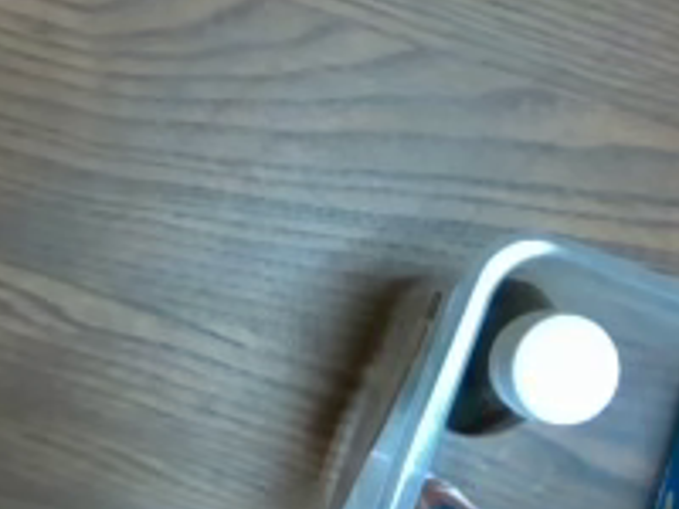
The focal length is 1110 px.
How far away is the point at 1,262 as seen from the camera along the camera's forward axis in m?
0.38

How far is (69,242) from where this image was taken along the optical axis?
0.39 metres

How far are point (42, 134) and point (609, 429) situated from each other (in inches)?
9.34

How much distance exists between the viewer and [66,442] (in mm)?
385

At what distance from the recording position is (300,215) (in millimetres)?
408

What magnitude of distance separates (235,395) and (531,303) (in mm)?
126

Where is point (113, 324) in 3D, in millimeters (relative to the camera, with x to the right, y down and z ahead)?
(-82, 25, 390)

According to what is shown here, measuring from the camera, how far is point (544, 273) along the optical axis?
341 mm

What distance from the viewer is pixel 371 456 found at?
1.316 feet

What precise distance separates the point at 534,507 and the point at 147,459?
146 millimetres

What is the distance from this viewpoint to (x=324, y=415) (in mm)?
408

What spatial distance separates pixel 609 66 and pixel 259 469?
0.20 metres

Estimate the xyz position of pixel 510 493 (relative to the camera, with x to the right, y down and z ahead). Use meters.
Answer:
(0.061, 0.089, 0.423)

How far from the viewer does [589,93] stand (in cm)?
43.5

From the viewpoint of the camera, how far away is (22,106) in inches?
15.12

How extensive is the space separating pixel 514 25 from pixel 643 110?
5.9cm

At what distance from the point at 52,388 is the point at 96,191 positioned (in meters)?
0.07

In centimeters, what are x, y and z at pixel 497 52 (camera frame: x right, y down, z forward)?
(5.6, -7.5, 42.7)
